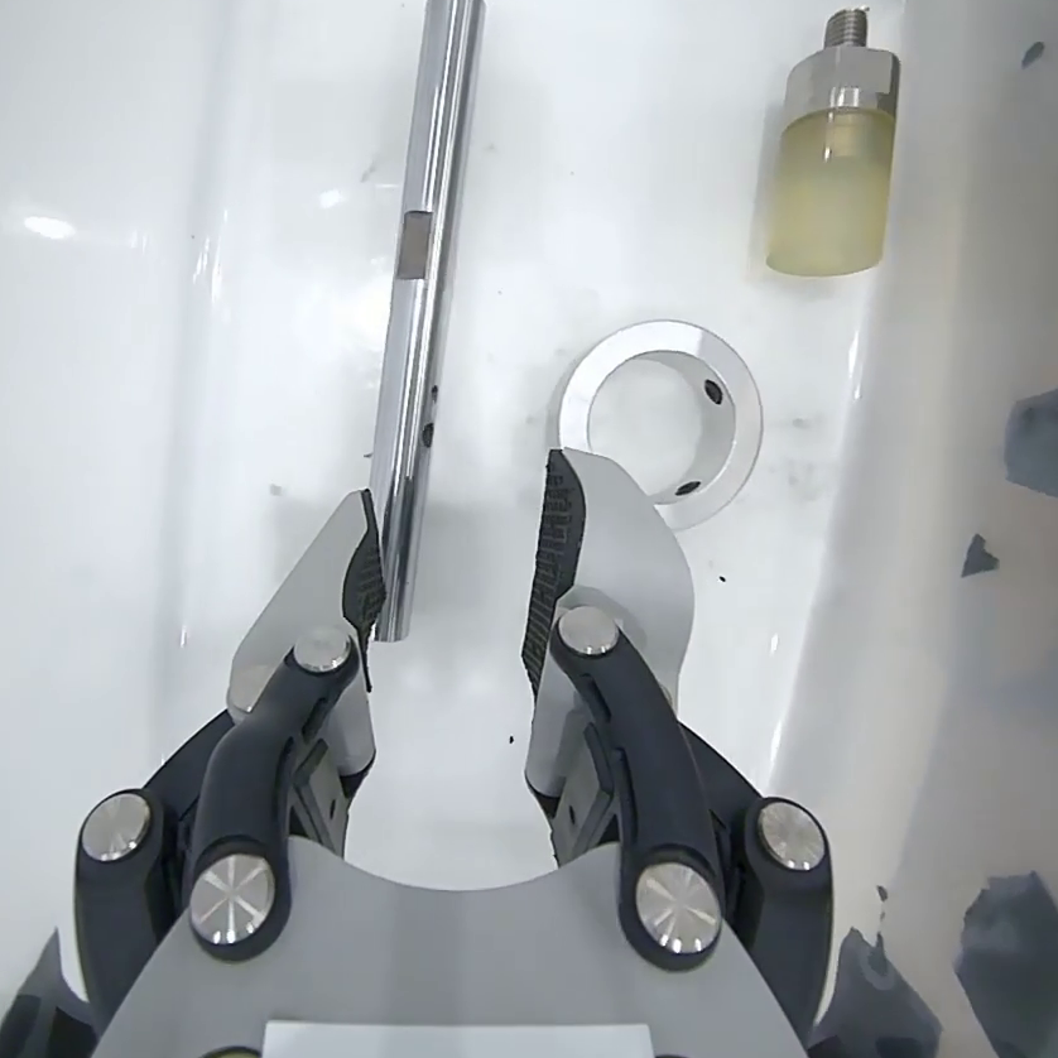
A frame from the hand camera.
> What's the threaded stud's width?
2.6 cm.
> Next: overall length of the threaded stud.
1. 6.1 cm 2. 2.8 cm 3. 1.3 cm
1.
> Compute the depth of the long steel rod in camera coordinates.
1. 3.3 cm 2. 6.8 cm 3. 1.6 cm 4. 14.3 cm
4.
